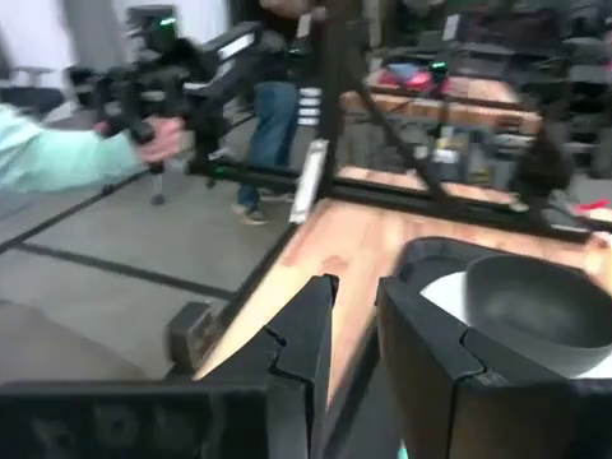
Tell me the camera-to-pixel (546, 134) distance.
18.0 inches
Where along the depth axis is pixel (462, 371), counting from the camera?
2.4 inches
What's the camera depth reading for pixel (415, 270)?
21.3 inches
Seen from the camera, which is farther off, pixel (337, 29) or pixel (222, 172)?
pixel (222, 172)
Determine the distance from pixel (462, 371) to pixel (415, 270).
19.5 inches
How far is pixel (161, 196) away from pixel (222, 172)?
81.3 inches
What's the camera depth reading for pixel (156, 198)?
106.4 inches
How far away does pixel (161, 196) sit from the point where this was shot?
107.4 inches
